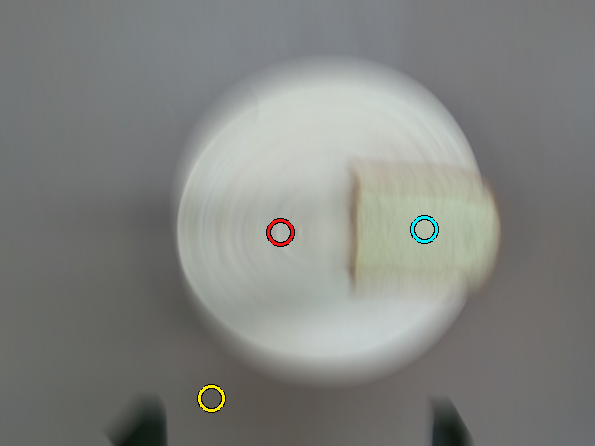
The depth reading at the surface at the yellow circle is 506 mm.
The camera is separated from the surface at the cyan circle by 435 mm.
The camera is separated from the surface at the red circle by 463 mm.
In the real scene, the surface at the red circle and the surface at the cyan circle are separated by 144 mm, point to point.
